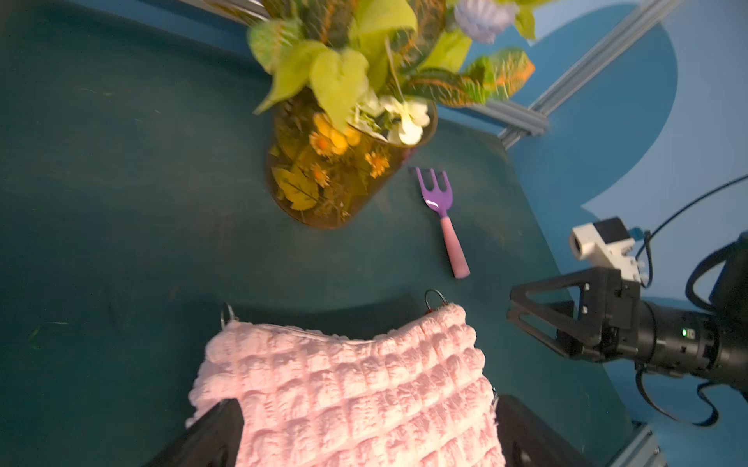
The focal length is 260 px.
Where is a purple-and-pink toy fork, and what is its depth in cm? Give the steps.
Position in the image: (437, 198)
Edges: (431, 168), (458, 278)
Apparent size = √((458 - 431)² + (278 - 168)²) = 113 px
Real size ≈ 19.1 cm
Depth = focal length × real size / apparent size = 260 × 19.1 / 113 = 43.9 cm
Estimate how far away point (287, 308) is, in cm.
29.7
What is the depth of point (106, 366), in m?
0.216
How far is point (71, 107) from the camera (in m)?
0.268
